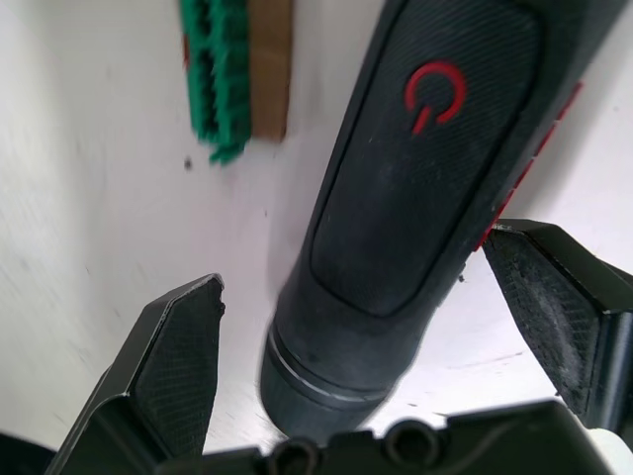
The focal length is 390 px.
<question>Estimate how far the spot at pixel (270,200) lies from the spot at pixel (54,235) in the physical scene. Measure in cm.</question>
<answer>About 8.0cm, straight-line.</answer>
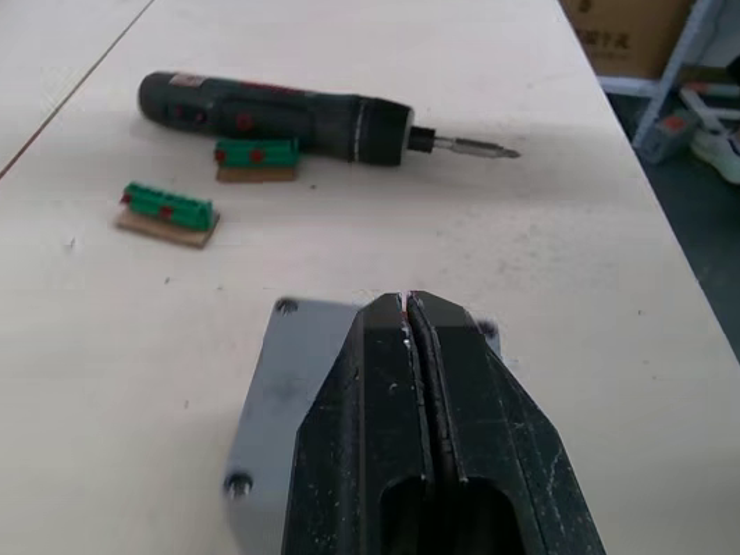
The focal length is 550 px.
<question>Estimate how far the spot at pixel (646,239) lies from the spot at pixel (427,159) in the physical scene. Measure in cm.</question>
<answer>About 13.7cm, straight-line.</answer>
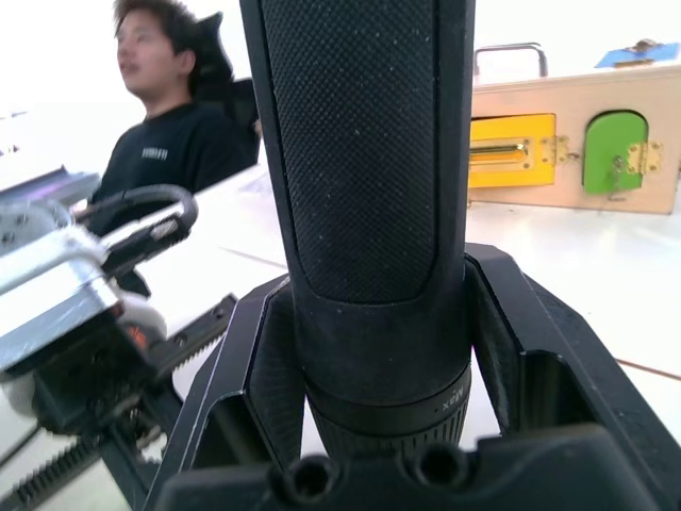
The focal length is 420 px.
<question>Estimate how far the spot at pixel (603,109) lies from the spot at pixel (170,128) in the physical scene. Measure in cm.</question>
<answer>About 88.3cm, straight-line.</answer>
